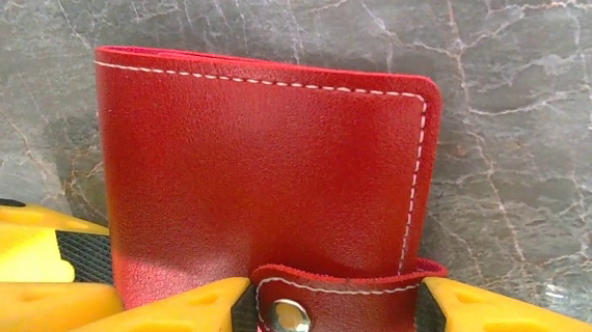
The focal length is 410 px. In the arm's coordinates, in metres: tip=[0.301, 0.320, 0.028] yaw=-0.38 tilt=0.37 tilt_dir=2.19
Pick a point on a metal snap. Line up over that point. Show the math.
Metal snap: pixel (289, 319)
Going straight down, the gripper lands at: (338, 294)
Error right in the image ≈ -0.007 m
Error up in the image ≈ -0.001 m
Image right, in the arm's axes = (cos(yaw), sin(yaw)) = (cos(-0.38), sin(-0.38)) = (0.929, -0.371)
Image up, in the arm's axes = (-sin(yaw), cos(yaw)) = (0.371, 0.929)
Move = error right * image right + error up * image up = -0.007 * (0.929, -0.371) + (-0.001) * (0.371, 0.929) = (-0.007, 0.002) m
Goal = tip + move = (0.301, 0.320) + (-0.007, 0.002) = (0.294, 0.322) m
Length of the move = sqrt((-0.007)^2 + 0.002^2) = 0.007 m
Lined up before moving (within 0.02 m)? 0.007 < 0.02, so yes
